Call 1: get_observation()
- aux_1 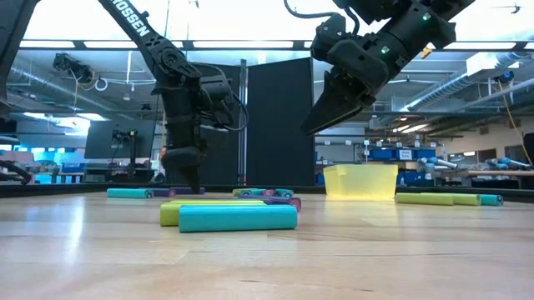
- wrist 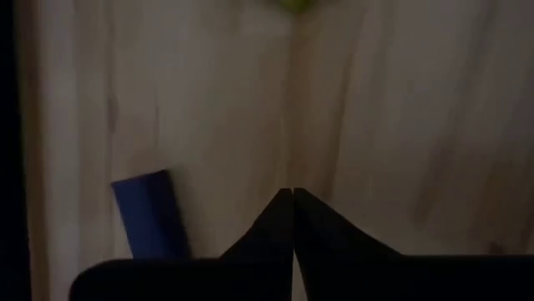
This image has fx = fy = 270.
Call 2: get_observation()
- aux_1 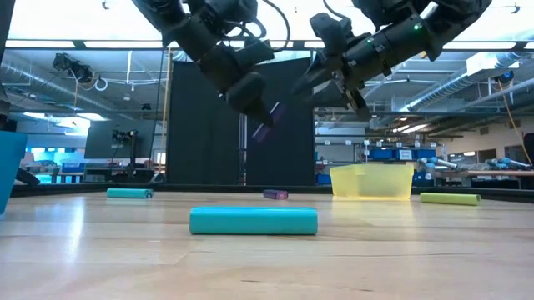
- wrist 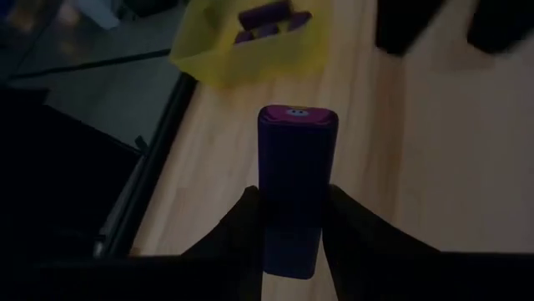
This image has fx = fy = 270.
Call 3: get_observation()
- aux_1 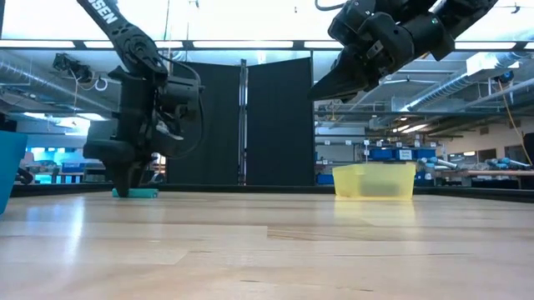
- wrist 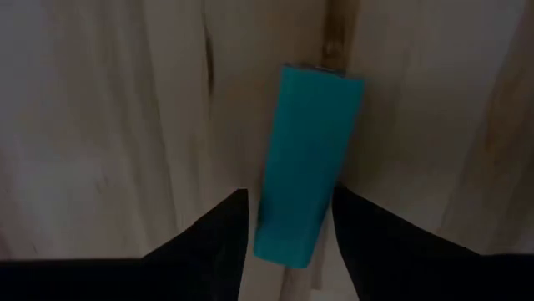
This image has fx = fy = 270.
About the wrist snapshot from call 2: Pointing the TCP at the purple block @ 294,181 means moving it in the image up.
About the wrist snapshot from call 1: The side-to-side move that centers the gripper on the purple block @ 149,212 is 6.4 centimeters left.
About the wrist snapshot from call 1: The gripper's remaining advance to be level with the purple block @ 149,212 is 0.8 centimeters.
